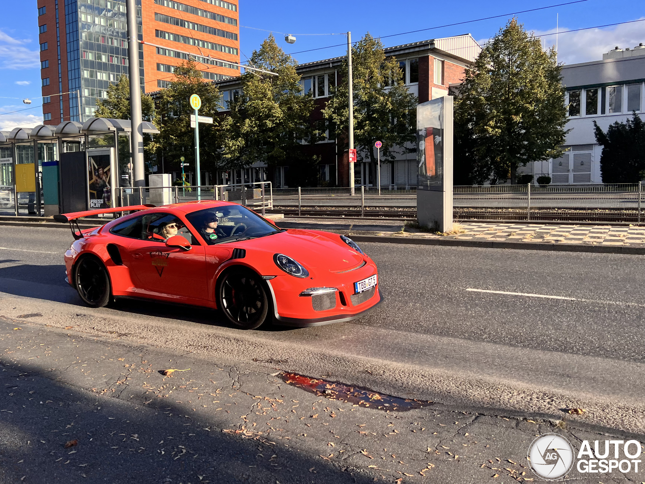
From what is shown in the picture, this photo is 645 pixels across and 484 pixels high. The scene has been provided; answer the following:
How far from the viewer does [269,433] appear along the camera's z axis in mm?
3150

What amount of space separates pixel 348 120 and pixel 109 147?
72.8 ft

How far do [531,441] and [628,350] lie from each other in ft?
7.47

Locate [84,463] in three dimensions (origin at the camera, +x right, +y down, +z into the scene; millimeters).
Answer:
(-1305, 1214, 2859)

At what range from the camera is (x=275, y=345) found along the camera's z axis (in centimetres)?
502

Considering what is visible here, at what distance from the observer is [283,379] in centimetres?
411

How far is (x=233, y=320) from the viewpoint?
551 centimetres

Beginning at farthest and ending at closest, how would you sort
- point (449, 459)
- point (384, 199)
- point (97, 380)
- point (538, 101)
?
point (538, 101) → point (384, 199) → point (97, 380) → point (449, 459)

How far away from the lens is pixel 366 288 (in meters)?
5.46

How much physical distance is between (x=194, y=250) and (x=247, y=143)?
39815 millimetres

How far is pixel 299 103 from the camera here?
44031 mm

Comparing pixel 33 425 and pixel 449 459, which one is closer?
pixel 449 459

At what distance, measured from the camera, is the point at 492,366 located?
4.33 m

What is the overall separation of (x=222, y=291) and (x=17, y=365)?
1.94 metres

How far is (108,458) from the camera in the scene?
291 cm

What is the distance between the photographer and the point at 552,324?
558 centimetres

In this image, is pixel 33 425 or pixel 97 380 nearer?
pixel 33 425

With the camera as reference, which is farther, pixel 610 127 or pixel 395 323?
pixel 610 127

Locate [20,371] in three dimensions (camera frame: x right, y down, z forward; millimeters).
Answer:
(-2537, 1086, 4395)

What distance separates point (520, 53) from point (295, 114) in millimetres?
17744

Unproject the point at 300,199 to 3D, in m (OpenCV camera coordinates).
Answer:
(-0.92, -1.77, 21.61)

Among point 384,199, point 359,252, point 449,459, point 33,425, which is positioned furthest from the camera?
point 384,199

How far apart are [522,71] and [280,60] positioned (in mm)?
19841
